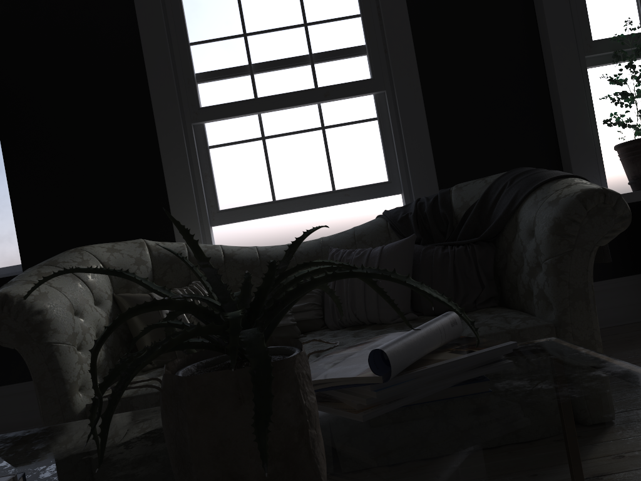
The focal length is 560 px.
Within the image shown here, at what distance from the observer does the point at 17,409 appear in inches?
154

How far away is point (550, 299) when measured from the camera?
235 centimetres

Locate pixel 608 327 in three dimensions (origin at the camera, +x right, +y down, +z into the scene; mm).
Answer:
(2038, 534, 3923)

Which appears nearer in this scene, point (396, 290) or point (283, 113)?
point (396, 290)

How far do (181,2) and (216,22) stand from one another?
0.27 meters

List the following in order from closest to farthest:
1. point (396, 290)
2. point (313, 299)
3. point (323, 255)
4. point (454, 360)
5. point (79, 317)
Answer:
point (454, 360)
point (79, 317)
point (396, 290)
point (313, 299)
point (323, 255)

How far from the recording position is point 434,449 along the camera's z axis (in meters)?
0.80

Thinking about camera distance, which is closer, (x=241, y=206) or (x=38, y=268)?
(x=38, y=268)

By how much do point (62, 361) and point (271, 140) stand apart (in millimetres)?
2163

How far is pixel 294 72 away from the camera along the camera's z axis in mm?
3866

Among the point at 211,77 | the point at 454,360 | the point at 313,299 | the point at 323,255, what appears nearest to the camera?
the point at 454,360

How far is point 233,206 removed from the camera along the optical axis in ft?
12.8

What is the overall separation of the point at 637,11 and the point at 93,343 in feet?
13.5

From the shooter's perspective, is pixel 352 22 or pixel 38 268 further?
pixel 352 22

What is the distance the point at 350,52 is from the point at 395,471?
3552mm

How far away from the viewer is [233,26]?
12.7 ft

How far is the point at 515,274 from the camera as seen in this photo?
273cm

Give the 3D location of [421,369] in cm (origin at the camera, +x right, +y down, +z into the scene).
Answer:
(17, 20, 95)

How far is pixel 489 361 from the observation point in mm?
1042

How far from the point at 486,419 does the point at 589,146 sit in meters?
3.50

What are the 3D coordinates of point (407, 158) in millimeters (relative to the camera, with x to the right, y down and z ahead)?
(597, -639, 3823)

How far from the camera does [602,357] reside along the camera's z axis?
1.12m

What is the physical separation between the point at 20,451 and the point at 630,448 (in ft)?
3.75
